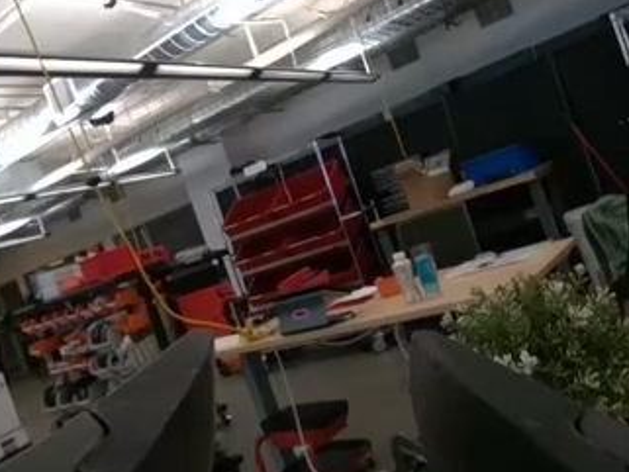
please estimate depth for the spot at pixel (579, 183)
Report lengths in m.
4.834
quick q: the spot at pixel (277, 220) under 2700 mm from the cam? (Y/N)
N
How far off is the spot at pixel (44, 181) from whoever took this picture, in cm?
518.1
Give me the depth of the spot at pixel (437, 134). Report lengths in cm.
520.4
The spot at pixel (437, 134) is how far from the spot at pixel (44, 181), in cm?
327.4
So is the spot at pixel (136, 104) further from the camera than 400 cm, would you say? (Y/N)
Y
